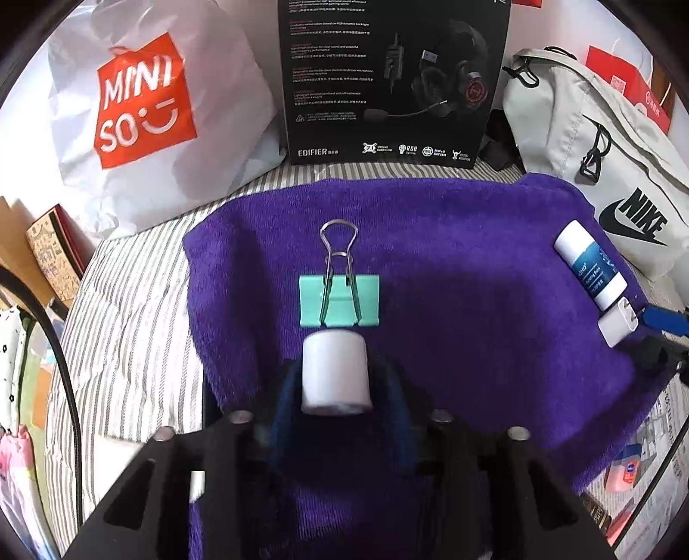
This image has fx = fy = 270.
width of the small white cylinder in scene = 2.7 cm
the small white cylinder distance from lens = 10.0 cm
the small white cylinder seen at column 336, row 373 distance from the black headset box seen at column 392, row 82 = 23.9 cm
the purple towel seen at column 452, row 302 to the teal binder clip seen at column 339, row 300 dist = 7.0 cm
